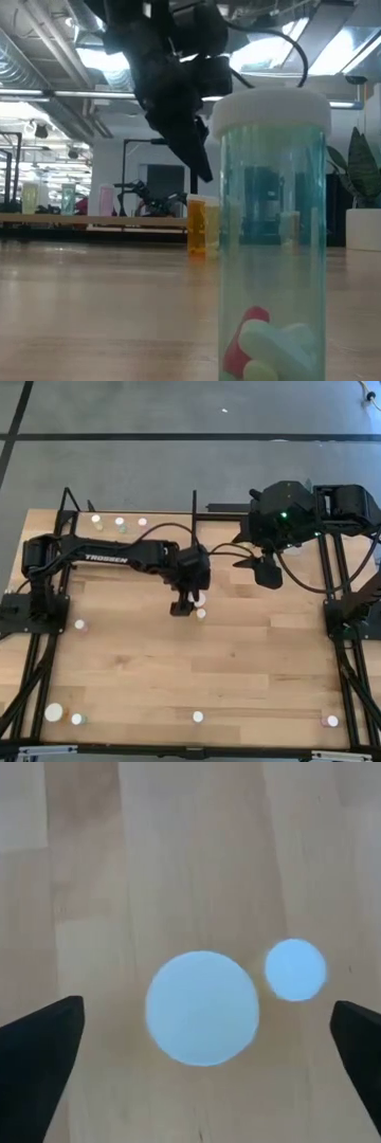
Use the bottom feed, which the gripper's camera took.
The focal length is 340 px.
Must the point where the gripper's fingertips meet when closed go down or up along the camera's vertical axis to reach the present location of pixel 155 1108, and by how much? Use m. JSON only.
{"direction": "down", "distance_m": 0.069}

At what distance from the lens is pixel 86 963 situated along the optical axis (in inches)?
7.92

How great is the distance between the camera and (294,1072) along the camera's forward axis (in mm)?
200

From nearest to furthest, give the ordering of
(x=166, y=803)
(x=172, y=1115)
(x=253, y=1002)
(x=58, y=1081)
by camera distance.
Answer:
(x=58, y=1081), (x=253, y=1002), (x=172, y=1115), (x=166, y=803)

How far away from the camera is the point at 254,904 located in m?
0.211

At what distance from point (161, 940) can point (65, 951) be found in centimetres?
5.7

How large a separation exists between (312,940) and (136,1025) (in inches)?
4.61

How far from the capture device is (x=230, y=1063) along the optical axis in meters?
0.199

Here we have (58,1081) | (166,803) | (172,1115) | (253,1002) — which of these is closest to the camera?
(58,1081)

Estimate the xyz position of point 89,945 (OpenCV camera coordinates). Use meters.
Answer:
(-0.061, -0.004, 0.203)

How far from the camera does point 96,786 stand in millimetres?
215

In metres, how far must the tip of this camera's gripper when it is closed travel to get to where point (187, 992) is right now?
0.026

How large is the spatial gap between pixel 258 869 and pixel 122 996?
4.47 inches

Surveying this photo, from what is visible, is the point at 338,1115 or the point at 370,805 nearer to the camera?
the point at 338,1115

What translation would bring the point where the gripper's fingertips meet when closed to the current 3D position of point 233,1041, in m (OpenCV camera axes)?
(0.011, 0.014, 0.023)

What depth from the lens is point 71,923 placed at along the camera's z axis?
20.4 centimetres

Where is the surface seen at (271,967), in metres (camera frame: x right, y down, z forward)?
(0.034, 0.006, 0.145)

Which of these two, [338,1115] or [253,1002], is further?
[338,1115]

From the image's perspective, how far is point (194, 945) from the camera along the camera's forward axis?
20.6 centimetres

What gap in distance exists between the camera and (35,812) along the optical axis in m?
0.211

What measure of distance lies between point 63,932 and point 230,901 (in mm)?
103

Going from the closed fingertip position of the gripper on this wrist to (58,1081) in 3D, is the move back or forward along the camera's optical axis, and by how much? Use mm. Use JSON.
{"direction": "back", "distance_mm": 21}

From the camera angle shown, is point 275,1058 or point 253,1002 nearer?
point 253,1002

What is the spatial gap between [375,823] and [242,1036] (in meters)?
0.174

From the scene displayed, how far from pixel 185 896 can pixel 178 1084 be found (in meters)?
0.110

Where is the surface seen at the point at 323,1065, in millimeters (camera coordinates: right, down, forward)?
(77, 66, 201)

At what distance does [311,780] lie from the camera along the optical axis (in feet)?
0.731
